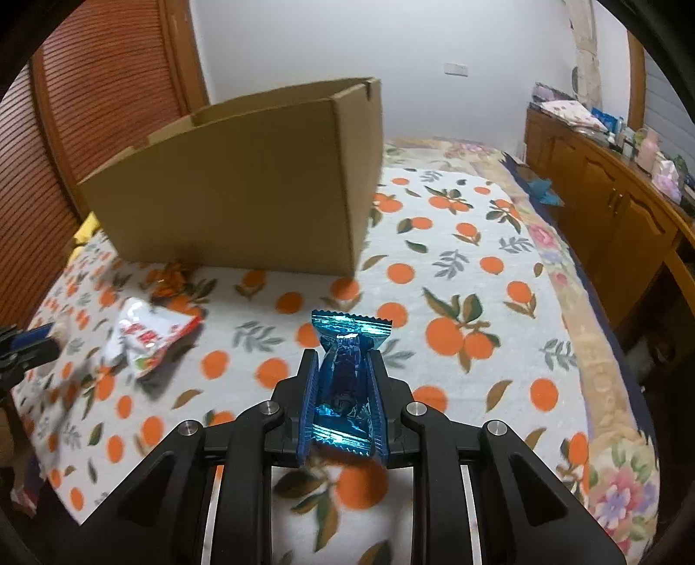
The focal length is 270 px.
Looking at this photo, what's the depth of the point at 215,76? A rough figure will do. About 1.48 m from the camera.
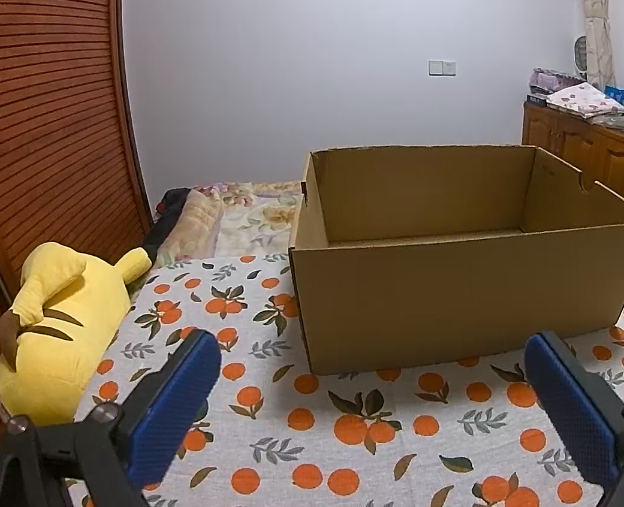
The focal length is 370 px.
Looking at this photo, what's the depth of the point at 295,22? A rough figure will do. About 1.74 m from the camera.
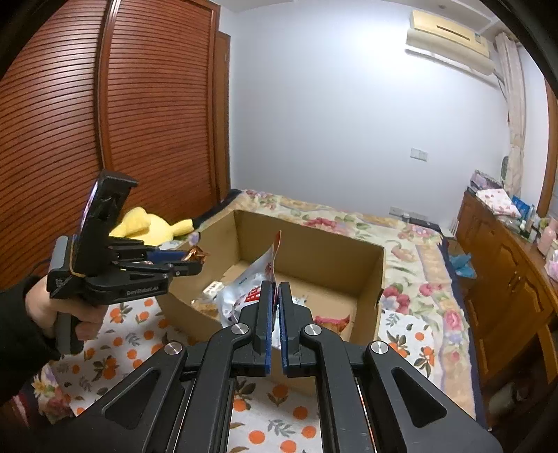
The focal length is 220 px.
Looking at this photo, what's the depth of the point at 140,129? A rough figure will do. About 0.74 m from the camera.
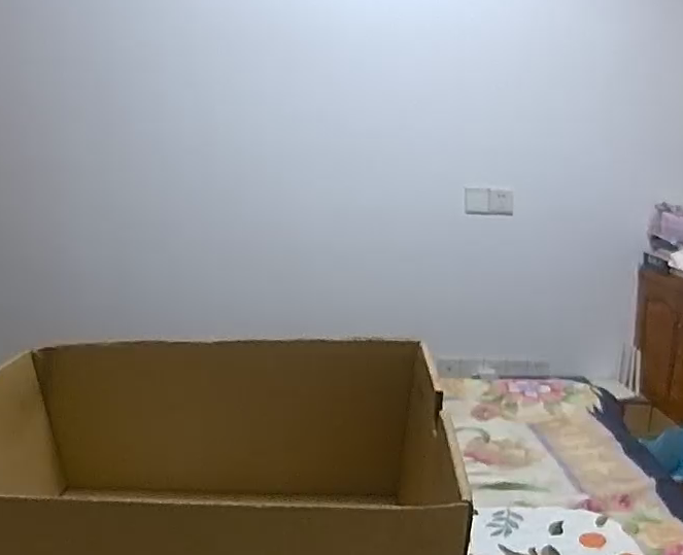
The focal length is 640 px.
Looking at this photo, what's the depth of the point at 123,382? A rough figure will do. About 0.46 m from the camera.
